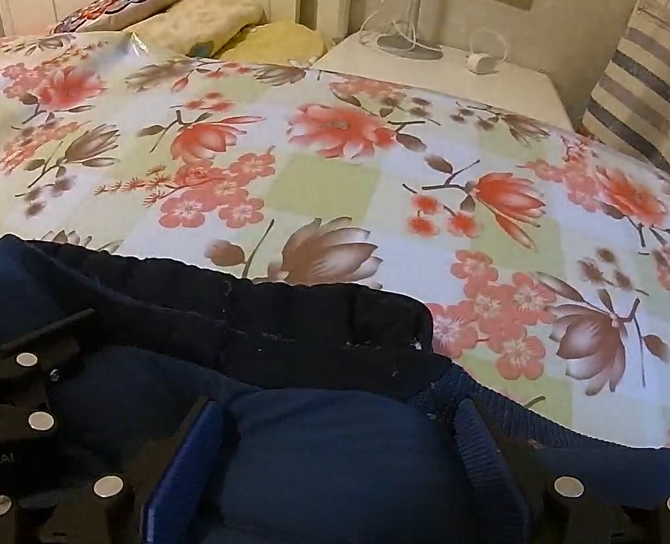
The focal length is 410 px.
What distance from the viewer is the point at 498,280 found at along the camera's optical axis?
18.9 cm

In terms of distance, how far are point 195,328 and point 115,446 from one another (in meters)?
0.050

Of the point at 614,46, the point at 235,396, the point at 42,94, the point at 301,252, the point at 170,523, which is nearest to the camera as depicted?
the point at 170,523

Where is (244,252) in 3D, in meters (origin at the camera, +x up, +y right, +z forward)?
(0.010, -0.044, 0.193)

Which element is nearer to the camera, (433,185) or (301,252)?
(301,252)

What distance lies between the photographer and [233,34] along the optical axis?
2.623 feet

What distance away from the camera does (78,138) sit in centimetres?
26.8

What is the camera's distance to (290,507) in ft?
0.298

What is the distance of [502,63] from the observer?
2.721 feet

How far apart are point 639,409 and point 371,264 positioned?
0.488 feet

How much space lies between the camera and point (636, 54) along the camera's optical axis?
507mm

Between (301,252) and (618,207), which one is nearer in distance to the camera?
(301,252)

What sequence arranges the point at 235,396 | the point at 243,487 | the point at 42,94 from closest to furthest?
the point at 243,487 < the point at 235,396 < the point at 42,94

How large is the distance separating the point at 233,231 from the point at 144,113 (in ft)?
0.574

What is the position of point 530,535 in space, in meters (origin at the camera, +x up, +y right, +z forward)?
(-0.048, 0.037, 0.057)

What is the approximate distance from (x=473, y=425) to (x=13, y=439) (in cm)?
12.1

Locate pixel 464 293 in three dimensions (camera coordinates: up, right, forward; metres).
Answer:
(-0.010, 0.060, 0.182)

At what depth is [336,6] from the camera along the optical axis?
2.752ft

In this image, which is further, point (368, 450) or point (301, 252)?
point (301, 252)

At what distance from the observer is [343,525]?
0.288 ft

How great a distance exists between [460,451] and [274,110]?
0.267 m

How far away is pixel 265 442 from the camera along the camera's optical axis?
105mm

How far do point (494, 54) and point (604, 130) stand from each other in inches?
15.05
